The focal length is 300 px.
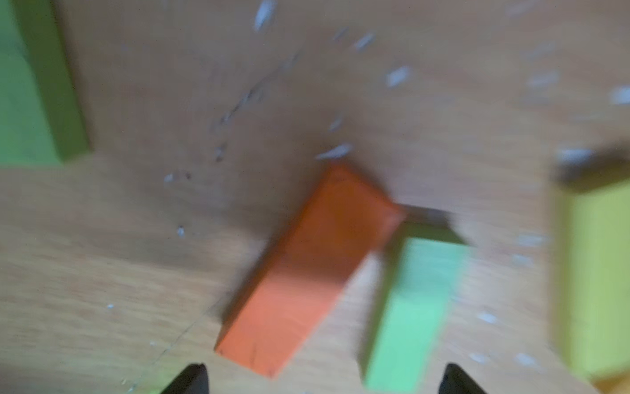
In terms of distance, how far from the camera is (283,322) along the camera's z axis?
11.5 cm

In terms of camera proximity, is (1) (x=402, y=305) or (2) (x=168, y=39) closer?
(2) (x=168, y=39)

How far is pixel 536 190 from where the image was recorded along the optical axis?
0.377 ft

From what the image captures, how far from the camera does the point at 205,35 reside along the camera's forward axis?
0.093 meters

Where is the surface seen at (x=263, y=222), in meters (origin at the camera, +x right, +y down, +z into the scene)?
(-0.020, 0.010, 0.116)

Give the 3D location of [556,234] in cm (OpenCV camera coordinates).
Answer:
(9.9, 1.5, 12.1)

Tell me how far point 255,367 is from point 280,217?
0.061m

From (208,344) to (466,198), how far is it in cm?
12.7

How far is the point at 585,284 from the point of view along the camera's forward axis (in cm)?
11.5

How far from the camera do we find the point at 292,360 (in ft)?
0.464

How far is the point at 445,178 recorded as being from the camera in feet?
0.368

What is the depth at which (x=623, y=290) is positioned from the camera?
0.381 feet

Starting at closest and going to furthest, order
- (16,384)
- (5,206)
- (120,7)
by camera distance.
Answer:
1. (120,7)
2. (5,206)
3. (16,384)

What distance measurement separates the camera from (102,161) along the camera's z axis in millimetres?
105

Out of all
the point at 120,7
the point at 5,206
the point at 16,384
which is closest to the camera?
the point at 120,7

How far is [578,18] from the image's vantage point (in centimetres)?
9.4

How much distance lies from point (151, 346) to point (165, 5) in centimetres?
13.1

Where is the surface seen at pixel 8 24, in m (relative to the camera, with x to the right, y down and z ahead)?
(-0.079, -0.041, 0.079)

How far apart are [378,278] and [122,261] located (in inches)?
4.16

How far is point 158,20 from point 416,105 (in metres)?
0.084

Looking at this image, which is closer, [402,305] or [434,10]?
[434,10]
